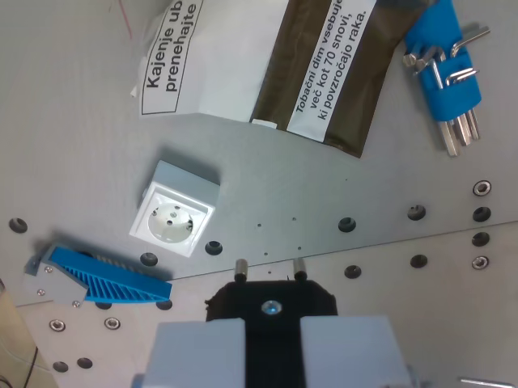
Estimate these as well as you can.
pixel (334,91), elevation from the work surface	0.9 inches
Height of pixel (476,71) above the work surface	0.6 inches
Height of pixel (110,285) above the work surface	1.2 inches
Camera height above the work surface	17.1 inches
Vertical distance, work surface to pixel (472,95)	0.6 inches
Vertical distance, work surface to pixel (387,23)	1.0 inches
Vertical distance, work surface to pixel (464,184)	0.0 inches
